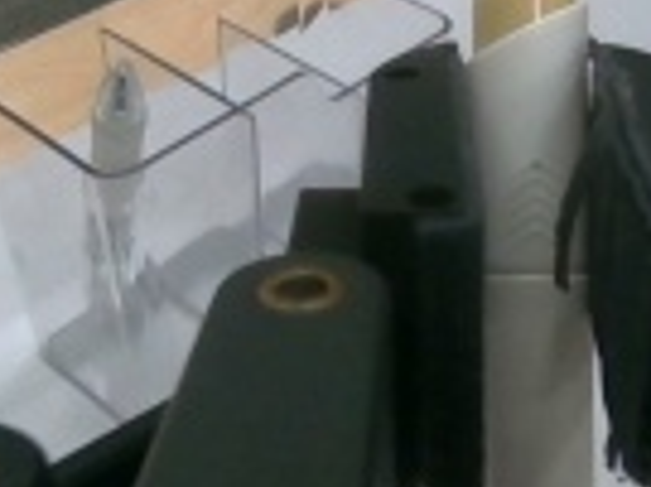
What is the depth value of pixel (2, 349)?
The depth is 331mm.
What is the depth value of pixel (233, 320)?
The depth is 76mm.
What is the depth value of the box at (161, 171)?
The depth is 243mm.
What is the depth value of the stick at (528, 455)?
The depth is 110mm.
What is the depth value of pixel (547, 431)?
The depth is 110mm.
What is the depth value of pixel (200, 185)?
The depth is 255mm.
